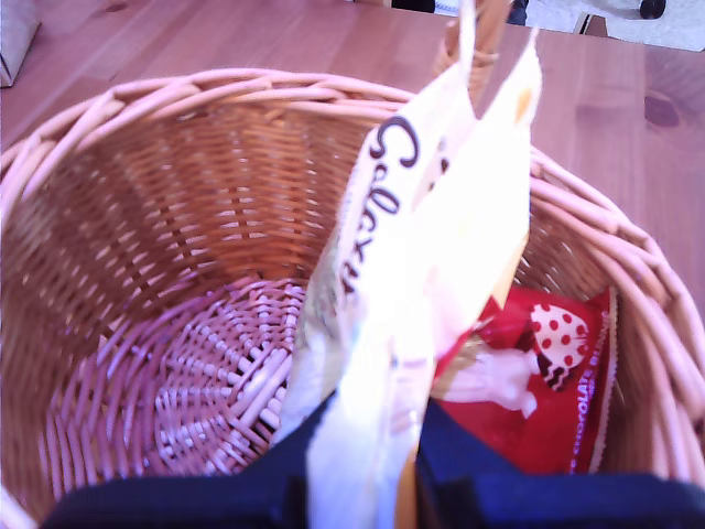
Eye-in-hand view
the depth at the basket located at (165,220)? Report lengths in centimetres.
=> 21.5
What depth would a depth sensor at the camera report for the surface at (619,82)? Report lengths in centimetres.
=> 37.4
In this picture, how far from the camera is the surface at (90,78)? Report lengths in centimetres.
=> 39.7
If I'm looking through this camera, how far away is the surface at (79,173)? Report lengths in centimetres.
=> 17.5
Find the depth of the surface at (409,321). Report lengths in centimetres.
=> 8.7
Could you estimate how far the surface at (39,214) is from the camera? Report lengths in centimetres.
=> 16.4
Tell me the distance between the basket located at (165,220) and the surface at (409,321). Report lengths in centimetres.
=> 16.1
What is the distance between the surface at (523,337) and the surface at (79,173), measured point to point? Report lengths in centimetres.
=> 15.8
